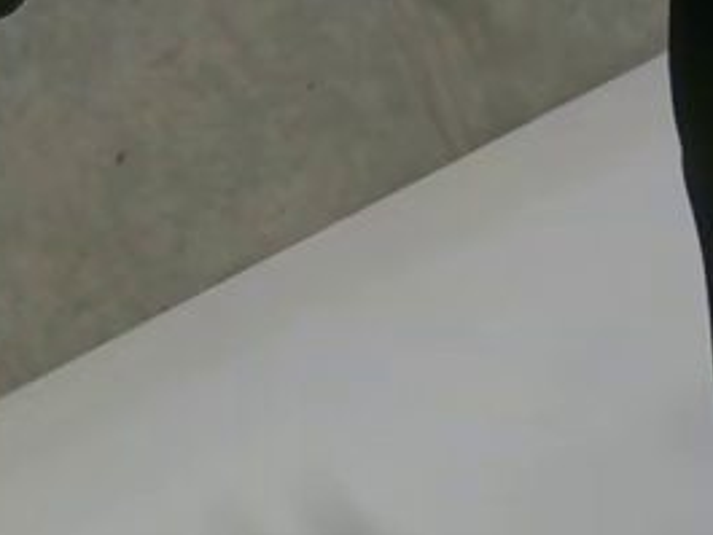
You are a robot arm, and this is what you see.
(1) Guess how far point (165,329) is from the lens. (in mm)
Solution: I'd say 649 millimetres.
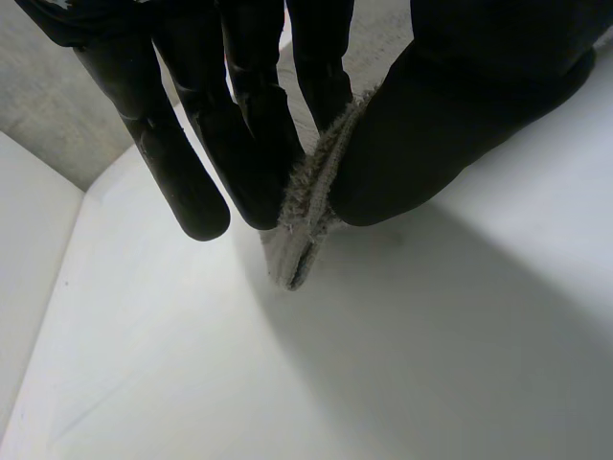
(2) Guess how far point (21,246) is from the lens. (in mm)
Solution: I'd say 444 millimetres.
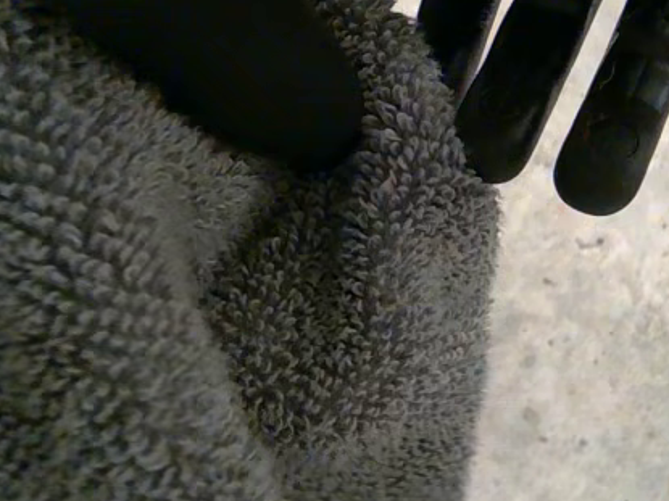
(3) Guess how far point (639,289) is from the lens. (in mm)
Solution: I'd say 549 millimetres.
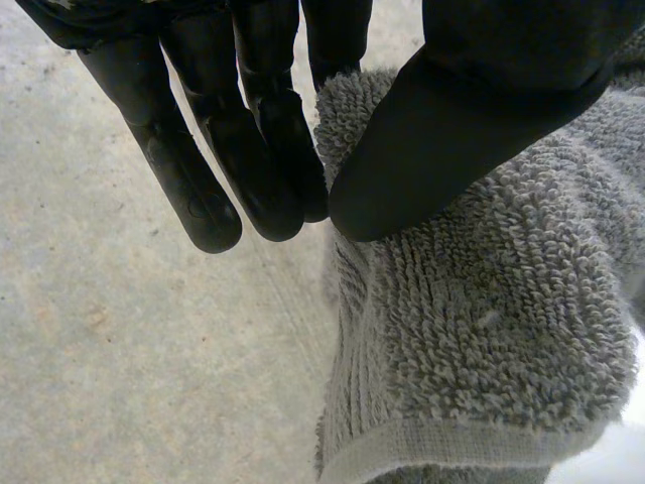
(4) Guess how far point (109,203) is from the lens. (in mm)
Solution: I'd say 563 millimetres.
